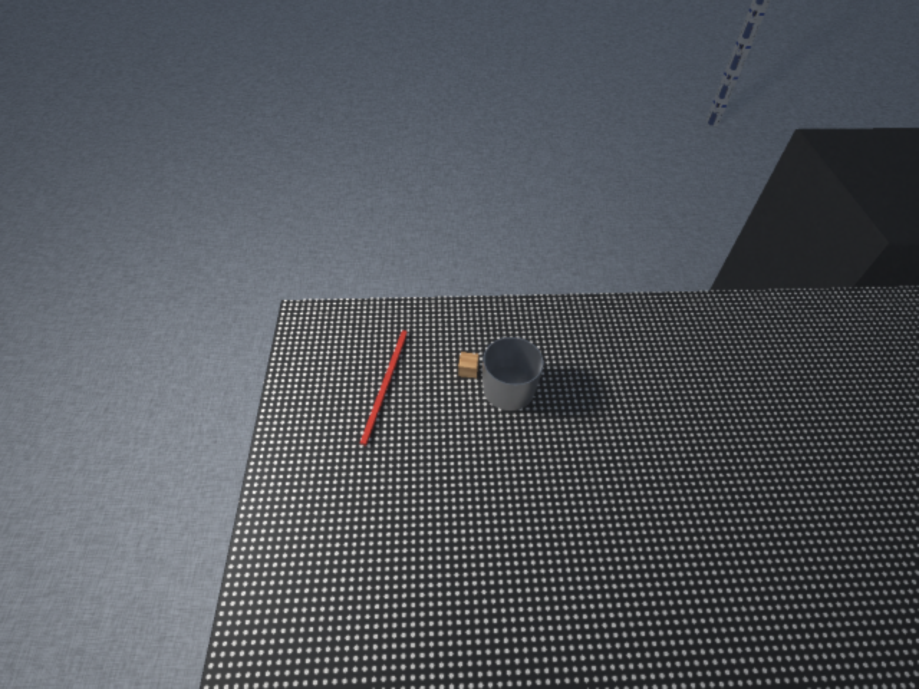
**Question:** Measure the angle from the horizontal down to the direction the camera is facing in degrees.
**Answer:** 52°

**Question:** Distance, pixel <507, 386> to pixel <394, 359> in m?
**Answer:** 0.19 metres

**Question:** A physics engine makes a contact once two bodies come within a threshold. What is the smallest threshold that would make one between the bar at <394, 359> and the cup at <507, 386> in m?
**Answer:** 0.14 metres

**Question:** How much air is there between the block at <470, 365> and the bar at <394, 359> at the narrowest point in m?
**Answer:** 0.09 metres

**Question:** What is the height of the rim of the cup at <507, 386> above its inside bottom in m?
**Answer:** 0.07 metres

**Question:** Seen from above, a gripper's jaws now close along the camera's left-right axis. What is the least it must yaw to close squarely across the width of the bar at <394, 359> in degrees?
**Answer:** 11°

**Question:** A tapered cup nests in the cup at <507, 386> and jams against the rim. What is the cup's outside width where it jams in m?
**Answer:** 0.08 metres

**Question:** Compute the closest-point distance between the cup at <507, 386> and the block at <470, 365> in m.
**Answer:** 0.01 metres

